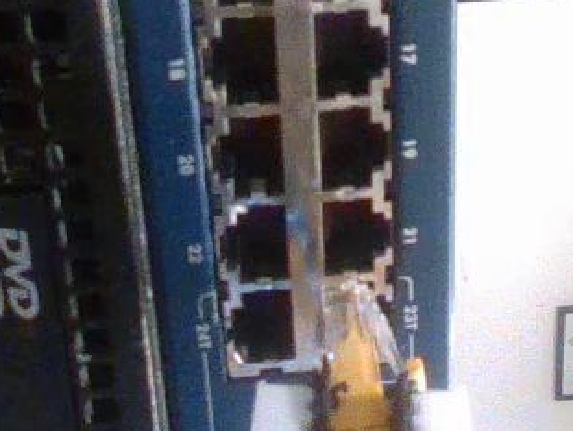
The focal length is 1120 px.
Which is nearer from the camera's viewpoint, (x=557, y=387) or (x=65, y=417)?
(x=65, y=417)

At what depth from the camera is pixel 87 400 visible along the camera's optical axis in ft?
0.522

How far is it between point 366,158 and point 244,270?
2.5cm

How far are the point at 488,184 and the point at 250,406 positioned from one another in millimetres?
2839

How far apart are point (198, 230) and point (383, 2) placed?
0.041 m

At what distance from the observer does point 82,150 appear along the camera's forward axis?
14.3 cm

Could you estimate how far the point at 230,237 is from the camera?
0.164 metres

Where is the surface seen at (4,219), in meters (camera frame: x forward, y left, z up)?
(0.146, 0.036, 0.000)

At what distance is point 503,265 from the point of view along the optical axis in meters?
3.109

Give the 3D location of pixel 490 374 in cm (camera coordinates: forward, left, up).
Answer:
(333.0, -60.5, -47.2)

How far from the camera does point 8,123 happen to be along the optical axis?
141mm

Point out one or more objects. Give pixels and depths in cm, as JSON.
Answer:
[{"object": "blue switch", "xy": [433, 2], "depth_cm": 14.8}]

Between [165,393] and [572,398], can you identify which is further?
[572,398]

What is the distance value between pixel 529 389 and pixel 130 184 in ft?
11.001

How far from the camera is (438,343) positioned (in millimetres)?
173

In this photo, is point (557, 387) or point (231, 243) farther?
point (557, 387)

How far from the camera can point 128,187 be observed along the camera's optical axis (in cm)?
14.7

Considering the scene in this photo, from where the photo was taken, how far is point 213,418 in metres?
0.175
